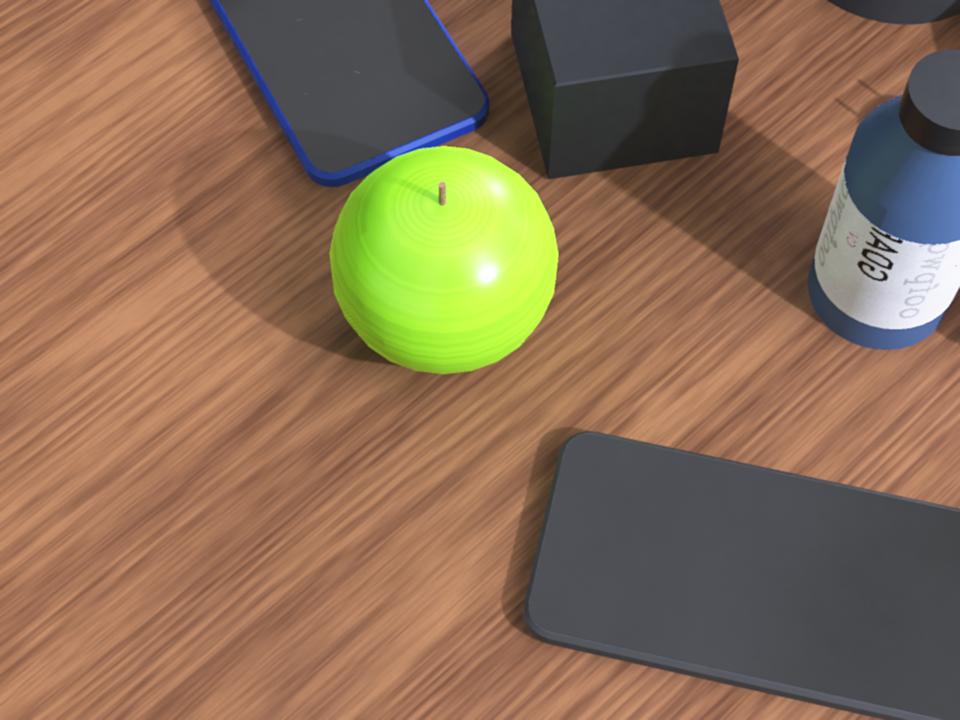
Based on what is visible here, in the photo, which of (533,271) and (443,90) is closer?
(533,271)

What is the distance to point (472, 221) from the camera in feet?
1.79

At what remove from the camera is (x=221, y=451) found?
0.58 meters

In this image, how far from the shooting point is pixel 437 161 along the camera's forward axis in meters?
0.56

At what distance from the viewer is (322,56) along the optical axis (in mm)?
654

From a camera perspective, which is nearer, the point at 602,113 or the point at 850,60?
the point at 602,113

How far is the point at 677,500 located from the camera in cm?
56.8

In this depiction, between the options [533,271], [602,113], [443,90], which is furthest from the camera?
[443,90]

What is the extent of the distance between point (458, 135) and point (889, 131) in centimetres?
17.5

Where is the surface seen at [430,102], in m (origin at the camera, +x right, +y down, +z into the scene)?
(-0.018, -0.096, 0.644)

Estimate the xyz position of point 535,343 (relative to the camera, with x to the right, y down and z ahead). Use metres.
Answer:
(0.019, -0.006, 0.605)

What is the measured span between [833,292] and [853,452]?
2.17 inches

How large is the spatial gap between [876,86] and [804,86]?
0.03 metres

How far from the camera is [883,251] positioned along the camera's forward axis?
55.4cm

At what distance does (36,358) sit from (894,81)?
33.5 centimetres

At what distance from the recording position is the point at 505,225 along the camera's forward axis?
55.0 cm

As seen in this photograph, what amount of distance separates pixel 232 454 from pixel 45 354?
7.8cm

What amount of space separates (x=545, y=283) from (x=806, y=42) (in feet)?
0.58

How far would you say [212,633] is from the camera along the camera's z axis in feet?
1.82

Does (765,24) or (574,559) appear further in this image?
(765,24)

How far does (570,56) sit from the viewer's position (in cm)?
59.3

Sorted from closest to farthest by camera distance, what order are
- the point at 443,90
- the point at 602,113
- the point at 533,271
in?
1. the point at 533,271
2. the point at 602,113
3. the point at 443,90

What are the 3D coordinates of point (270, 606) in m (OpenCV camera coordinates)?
(-0.068, 0.080, 0.558)
